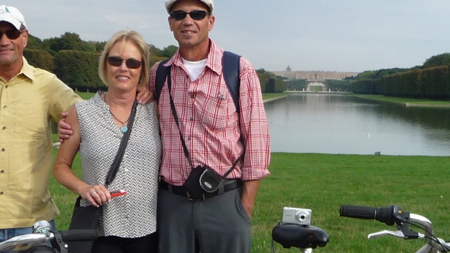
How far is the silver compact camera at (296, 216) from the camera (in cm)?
317.2
